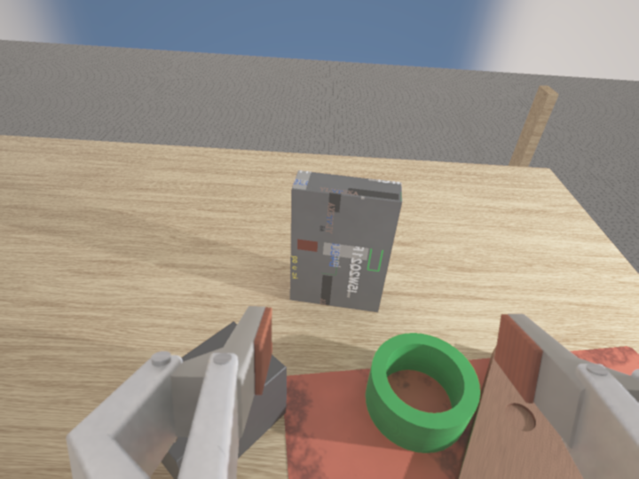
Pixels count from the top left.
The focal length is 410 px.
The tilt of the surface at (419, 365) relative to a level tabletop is 90 degrees.
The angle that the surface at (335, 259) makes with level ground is 90 degrees.
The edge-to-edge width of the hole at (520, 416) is 29 millimeters.
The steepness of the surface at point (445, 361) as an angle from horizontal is 90 degrees.
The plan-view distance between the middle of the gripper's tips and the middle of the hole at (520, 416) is 221 millimeters.
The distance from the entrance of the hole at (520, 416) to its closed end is 5 millimeters.
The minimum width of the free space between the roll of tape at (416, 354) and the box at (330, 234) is 71 millimeters.
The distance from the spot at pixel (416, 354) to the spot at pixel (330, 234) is 159 millimeters.
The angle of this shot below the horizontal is 39 degrees.
